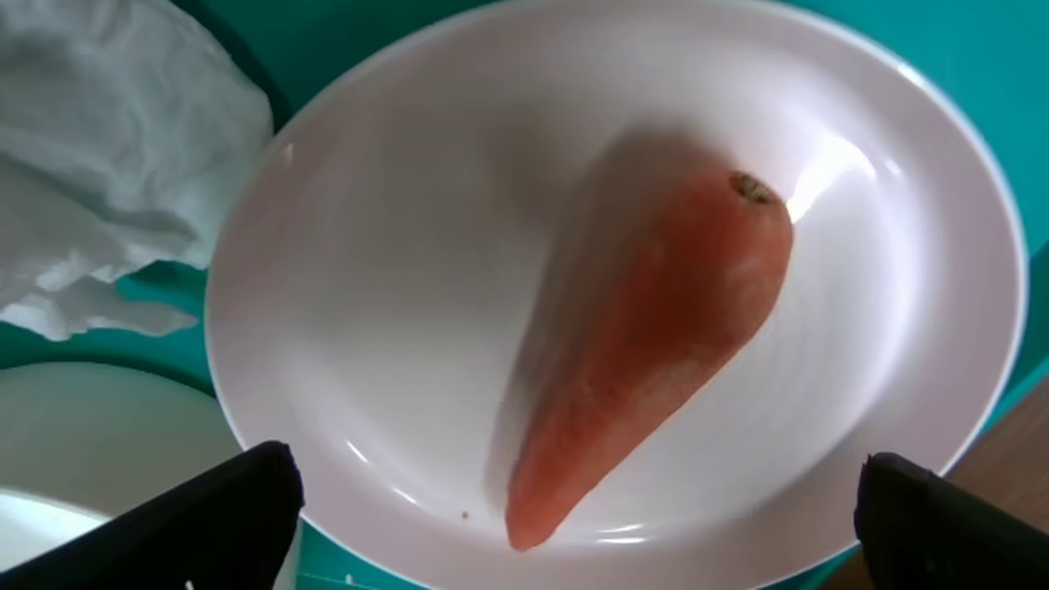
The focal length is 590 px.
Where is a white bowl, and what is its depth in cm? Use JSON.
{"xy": [384, 248], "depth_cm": 13.8}
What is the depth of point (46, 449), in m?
0.12
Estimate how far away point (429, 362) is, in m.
0.16
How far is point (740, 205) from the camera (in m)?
0.11
